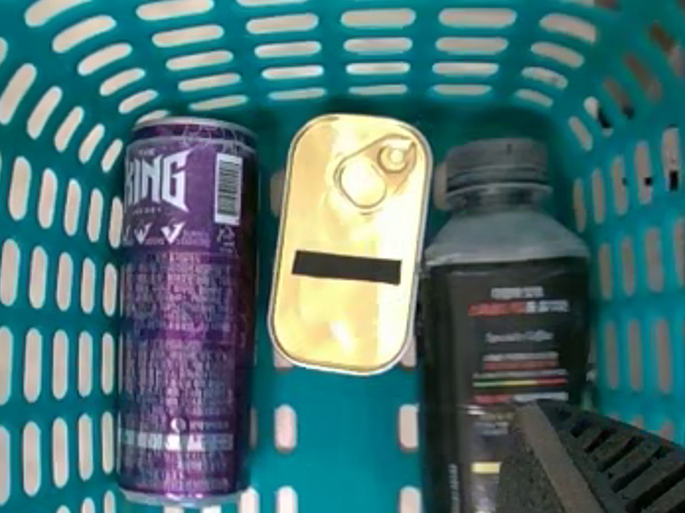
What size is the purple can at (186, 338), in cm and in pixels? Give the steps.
Real span ≈ 14.6 cm
Edges: (183, 504), (192, 119)
Apparent span = sqrt((192 - 183)^2 + (504 - 119)^2) = 385 px
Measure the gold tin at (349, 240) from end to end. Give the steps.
Real span ≈ 9.6 cm
Edges: (332, 368), (367, 116)
Apparent span = sqrt((367 - 332)^2 + (368 - 116)^2) = 254 px
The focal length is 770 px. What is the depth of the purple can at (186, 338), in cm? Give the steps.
Depth = focal length * real span / apparent span = 770 * 14.6 / 385 = 29.2 cm
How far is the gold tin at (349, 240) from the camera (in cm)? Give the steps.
Depth = focal length * real span / apparent span = 770 * 9.6 / 254 = 29.1 cm
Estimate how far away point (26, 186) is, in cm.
25.8
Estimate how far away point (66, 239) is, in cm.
28.3
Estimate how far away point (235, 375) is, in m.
0.305
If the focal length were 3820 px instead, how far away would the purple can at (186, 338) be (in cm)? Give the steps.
Depth = focal length * real span / apparent span = 3820 * 14.6 / 385 = 144.9 cm
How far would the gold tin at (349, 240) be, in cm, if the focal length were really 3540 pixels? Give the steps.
Depth = focal length * real span / apparent span = 3540 * 9.6 / 254 = 133.8 cm
